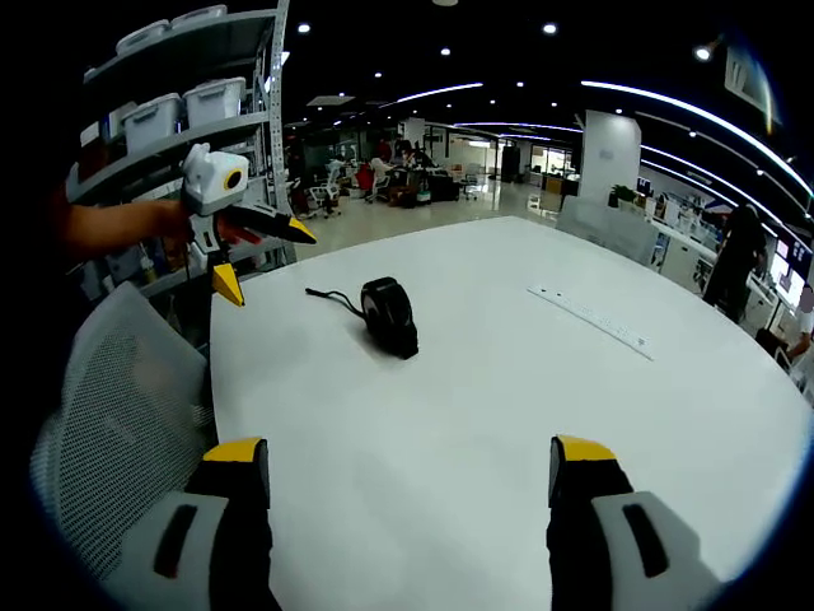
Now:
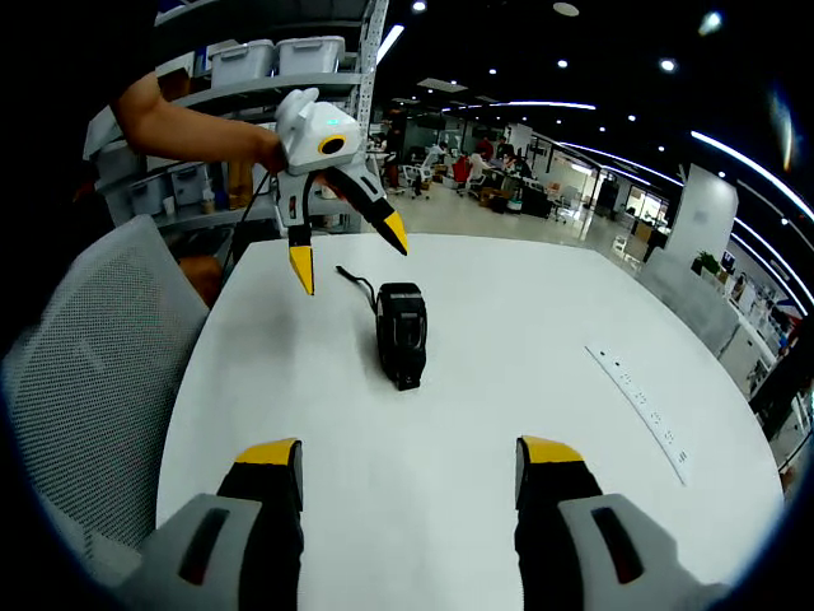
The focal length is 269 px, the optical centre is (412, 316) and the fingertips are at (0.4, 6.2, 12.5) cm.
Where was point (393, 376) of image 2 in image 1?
[395, 350]
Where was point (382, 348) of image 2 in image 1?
[377, 334]
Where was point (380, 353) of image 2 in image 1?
[377, 338]
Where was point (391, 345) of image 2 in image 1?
[388, 325]
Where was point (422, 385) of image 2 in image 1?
[420, 350]
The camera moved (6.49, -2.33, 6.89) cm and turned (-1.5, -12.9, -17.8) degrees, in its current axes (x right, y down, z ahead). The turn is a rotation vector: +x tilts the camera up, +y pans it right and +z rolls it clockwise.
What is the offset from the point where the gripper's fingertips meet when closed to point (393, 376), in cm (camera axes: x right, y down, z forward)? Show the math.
In image 1: (395, 350)
Lens distortion: small
Corrected for the turn = (395, 350) rotated by (1.5, 12.9, 17.8) degrees = (446, 346)
Parallax in x = 446 - 393 = 53 px
Pixels from centre = 446 - 412 = 34 px
Depth = (focal length * move right - pixels from centre * move ahead) / parallax = (269 * 6.49 - 34 * 6.89) / 53 = (1745.81 - 234.26) / 53 = 1511.55 / 53 = 28.5 cm
Right of the camera = (x - centre x) * depth / focal length = (393 - 412) * 28.5 / 269 = -2.0 cm
Down from the camera = (y - centre y) * depth / focal length = (376 - 316) * 28.5 / 269 = 6.4 cm
Offset = (right, down, depth) - fingertips = (-2.0, 6.4, 28.5) - (0.4, 6.2, 12.5) = (-2.4, 0.2, 16.0) cm
If I closed now, would that point be between the fingertips? no
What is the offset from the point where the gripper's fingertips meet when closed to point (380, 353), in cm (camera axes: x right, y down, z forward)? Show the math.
In image 1: (377, 338)
Lens distortion: small
Corrected for the turn = (377, 338) rotated by (1.5, 12.9, 17.8) degrees = (433, 329)
Parallax in x = 433 - 380 = 53 px
Pixels from centre = 433 - 412 = 21 px
Depth = (focal length * move right - pixels from centre * move ahead) / parallax = (269 * 6.49 - 21 * 6.89) / 53 = (1745.81 - 144.69) / 53 = 1601.12 / 53 = 30.2 cm
Right of the camera = (x - centre x) * depth / focal length = (380 - 412) * 30.2 / 269 = -3.6 cm
Down from the camera = (y - centre y) * depth / focal length = (353 - 316) * 30.2 / 269 = 4.2 cm
Offset = (right, down, depth) - fingertips = (-3.6, 4.2, 30.2) - (0.4, 6.2, 12.5) = (-4.0, -2.0, 17.7) cm
If I closed now, would that point be between the fingertips? no
